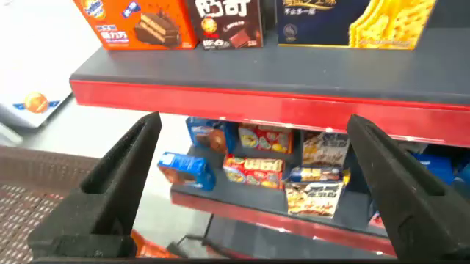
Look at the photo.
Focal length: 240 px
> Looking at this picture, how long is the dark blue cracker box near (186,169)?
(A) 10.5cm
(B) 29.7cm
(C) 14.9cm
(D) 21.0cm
C
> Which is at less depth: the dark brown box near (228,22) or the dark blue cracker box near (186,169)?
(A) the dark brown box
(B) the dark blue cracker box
A
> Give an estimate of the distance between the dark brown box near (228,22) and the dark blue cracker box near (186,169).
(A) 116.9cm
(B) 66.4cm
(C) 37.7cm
C
